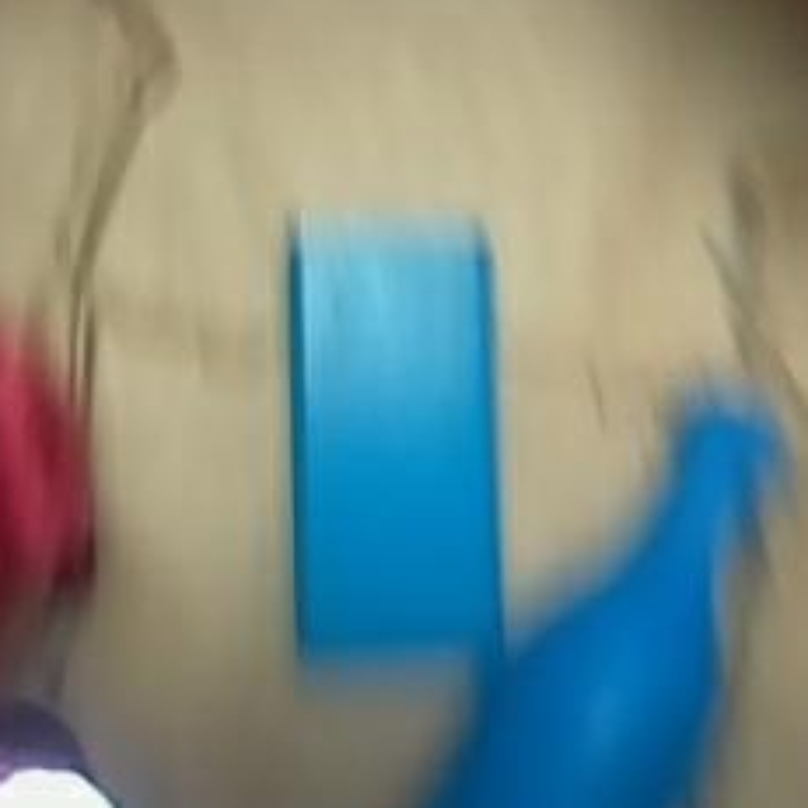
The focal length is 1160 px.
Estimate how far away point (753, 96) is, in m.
0.187
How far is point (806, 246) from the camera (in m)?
0.185
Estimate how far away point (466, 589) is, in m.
0.166
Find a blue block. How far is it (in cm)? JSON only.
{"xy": [400, 526], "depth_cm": 16.4}
